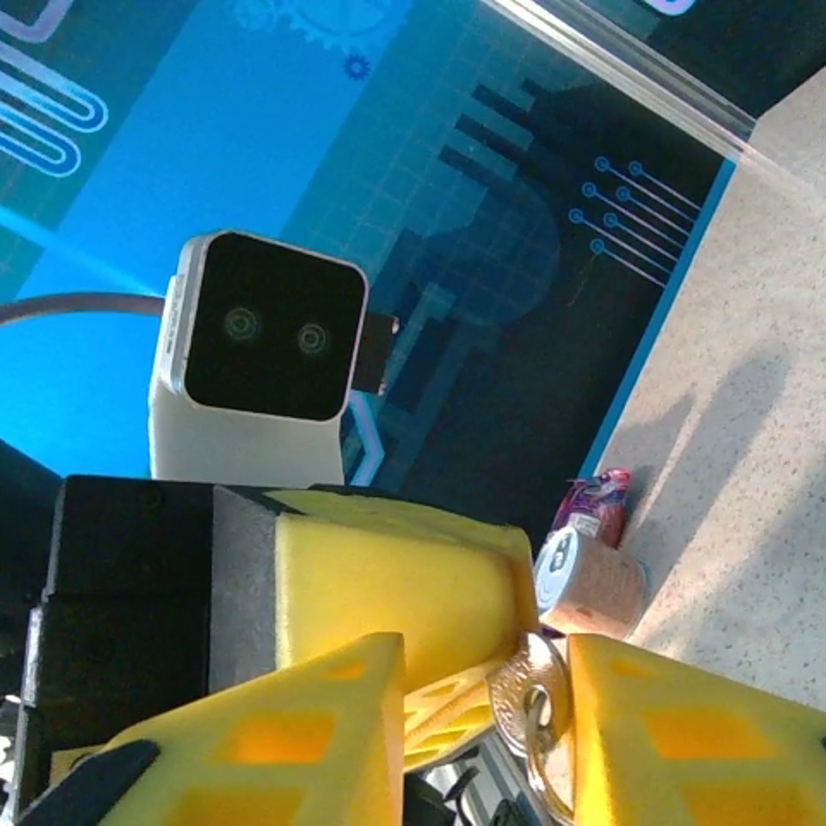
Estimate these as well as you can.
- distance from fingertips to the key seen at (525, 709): 0.007 m
